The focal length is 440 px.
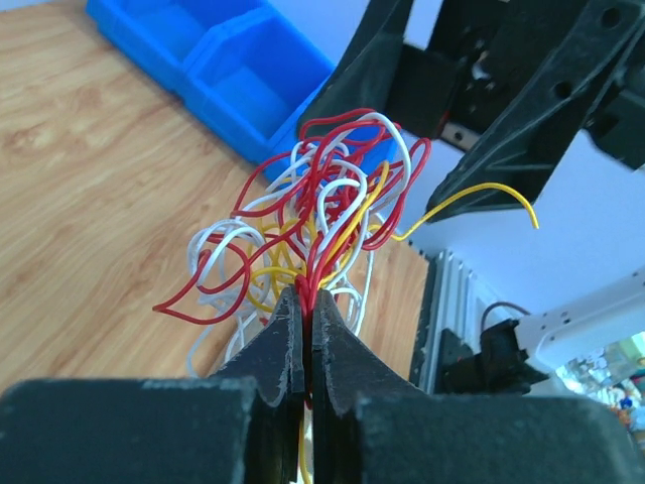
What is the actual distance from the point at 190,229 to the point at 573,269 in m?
0.732

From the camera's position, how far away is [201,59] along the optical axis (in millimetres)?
578

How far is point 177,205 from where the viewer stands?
1.736 ft

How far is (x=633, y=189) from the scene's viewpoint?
73.9 centimetres

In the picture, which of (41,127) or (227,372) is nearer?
(227,372)

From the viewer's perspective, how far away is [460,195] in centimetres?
19.8

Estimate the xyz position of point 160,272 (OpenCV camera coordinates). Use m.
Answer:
(-0.175, 0.033, 0.466)

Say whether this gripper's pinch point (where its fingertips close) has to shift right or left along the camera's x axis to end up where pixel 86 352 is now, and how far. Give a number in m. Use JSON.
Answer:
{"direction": "left", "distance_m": 0.204}

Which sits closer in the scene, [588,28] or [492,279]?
[588,28]

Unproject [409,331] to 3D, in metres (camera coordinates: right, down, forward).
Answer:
(0.136, 0.139, 0.683)

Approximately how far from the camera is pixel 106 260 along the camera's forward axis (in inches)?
17.07

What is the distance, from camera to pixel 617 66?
0.194m

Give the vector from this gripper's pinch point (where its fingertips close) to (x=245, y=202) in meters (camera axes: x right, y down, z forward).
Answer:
(-0.102, -0.074, 0.455)

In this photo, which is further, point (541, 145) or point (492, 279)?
point (492, 279)

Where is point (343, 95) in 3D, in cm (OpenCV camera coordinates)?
(1.1, -8.1, 24.1)

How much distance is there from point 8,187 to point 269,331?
1.409ft

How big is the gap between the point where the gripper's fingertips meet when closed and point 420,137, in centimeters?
16.3

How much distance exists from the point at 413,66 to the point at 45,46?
0.498 m

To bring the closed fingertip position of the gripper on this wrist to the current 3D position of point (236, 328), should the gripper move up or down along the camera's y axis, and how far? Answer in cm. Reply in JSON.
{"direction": "down", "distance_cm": 7.8}

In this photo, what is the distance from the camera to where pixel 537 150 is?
220 mm

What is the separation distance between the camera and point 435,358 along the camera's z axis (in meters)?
0.680

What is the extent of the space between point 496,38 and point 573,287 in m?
0.793

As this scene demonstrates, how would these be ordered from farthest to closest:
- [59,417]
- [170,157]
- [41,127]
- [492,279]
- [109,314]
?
[492,279] > [170,157] > [41,127] > [109,314] > [59,417]

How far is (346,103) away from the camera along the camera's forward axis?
0.810ft

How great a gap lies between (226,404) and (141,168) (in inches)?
21.36

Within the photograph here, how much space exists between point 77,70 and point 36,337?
1.165ft

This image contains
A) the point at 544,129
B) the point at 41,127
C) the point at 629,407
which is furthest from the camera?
the point at 629,407
